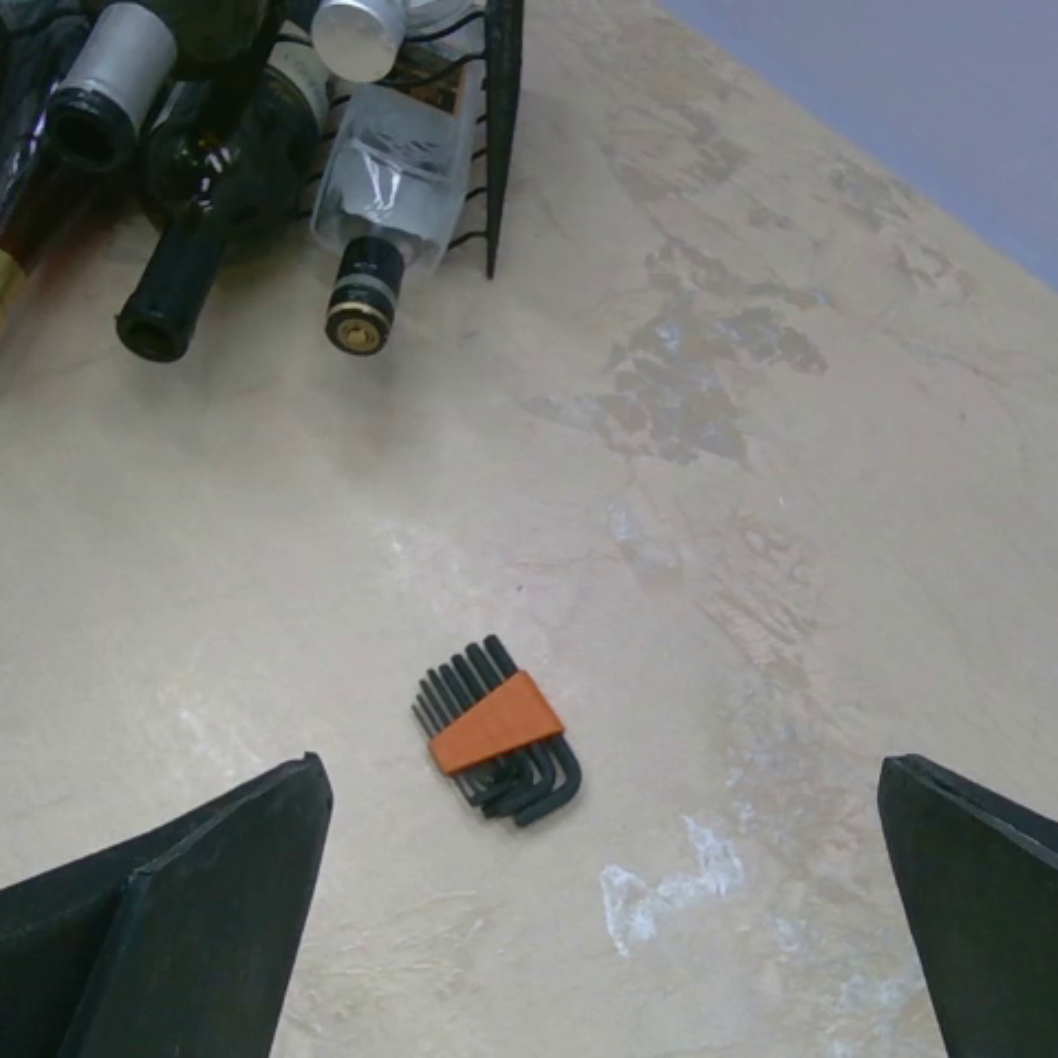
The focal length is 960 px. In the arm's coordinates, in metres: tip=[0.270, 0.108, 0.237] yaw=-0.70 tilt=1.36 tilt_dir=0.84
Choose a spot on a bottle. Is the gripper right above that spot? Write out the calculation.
Bottle: pixel (234, 142)
Going straight down, the gripper lands at: (519, 1028)
Error right in the image ≈ -0.161 m
Error up in the image ≈ 0.370 m
Image right, in the arm's axes = (cos(yaw), sin(yaw)) = (cos(-0.70), sin(-0.70)) = (0.765, -0.644)
Image up, in the arm's axes = (-sin(yaw), cos(yaw)) = (0.644, 0.765)
Move = error right · image right + error up · image up = -0.161 · (0.765, -0.644) + 0.370 · (0.644, 0.765) = (0.115, 0.387) m
Target = tip + move = (0.270, 0.108) + (0.115, 0.387) = (0.385, 0.495) m
Length of the move = √(0.115² + 0.387²) = 0.404 m
Lined up (within 0.02 m)? 0.404 ≥ 0.02, so no
